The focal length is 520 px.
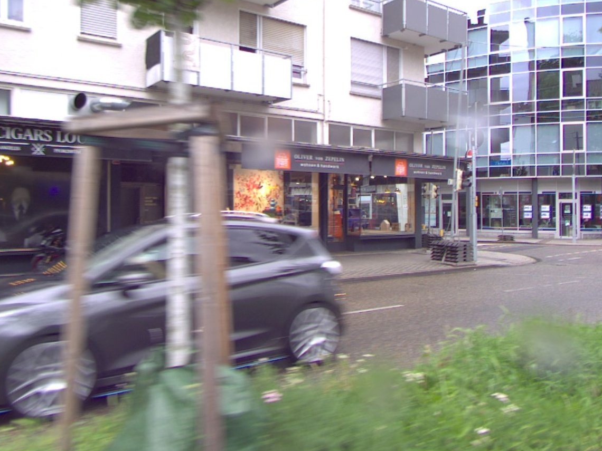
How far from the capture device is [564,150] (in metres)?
37.3

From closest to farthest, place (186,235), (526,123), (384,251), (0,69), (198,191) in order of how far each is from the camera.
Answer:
(198,191) < (186,235) < (0,69) < (384,251) < (526,123)

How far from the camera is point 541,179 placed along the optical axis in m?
33.6

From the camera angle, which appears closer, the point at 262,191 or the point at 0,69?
the point at 0,69

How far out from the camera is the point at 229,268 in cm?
514

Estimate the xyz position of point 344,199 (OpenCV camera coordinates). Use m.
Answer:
(1.48, -0.90, 18.64)

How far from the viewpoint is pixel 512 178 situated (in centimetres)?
3403

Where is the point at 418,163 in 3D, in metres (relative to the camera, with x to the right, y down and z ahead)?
(3.61, -1.86, 16.74)

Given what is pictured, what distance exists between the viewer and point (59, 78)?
11.7m

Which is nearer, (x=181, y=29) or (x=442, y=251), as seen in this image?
(x=181, y=29)

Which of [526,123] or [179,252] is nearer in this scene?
[179,252]

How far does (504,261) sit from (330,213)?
552 centimetres

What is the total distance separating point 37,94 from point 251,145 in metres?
5.18

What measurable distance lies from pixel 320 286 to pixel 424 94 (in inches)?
580

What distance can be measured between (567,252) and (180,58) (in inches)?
812

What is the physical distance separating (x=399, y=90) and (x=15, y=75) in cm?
1322

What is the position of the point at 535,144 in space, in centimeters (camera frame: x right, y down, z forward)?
(1375, -469, 3275)

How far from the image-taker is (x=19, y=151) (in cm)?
917

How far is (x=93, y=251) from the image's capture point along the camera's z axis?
2.27 metres

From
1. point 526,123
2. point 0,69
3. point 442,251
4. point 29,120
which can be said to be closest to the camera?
point 29,120

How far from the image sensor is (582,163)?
32.2 metres

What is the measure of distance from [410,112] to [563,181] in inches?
766

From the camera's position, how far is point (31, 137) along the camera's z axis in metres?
9.30
